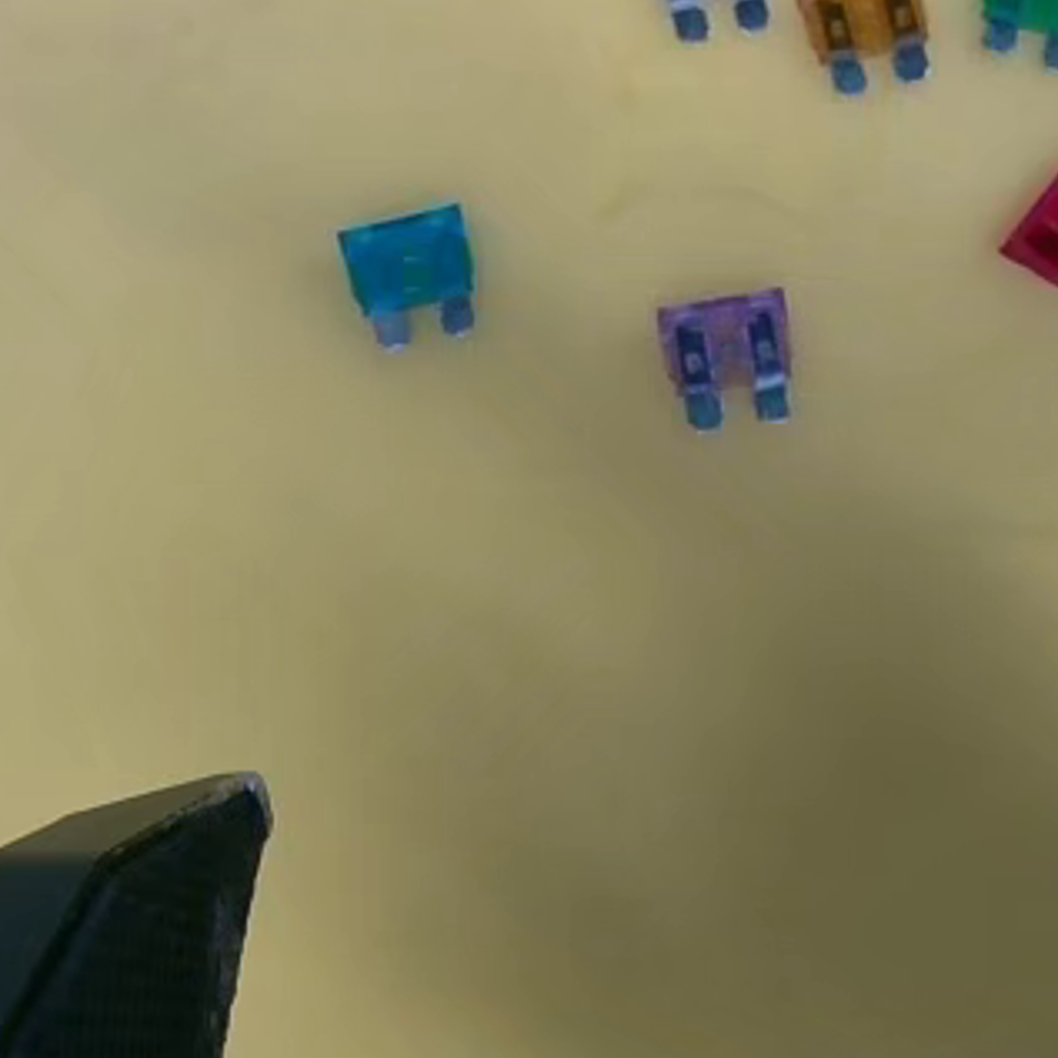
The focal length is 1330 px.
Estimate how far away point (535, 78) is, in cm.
20.4
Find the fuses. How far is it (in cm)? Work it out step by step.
Position in the image: (725, 348)
Opposite edges: (669, 366), (788, 354)
Apparent size = √((788 - 669)² + (366 - 354)²) = 120 px
Physical size ≈ 1.7 cm
Depth = focal length × physical size / apparent size = 1330 × 1.7 / 120 = 18.8 cm
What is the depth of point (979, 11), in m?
0.203
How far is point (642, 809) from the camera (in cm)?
17.3
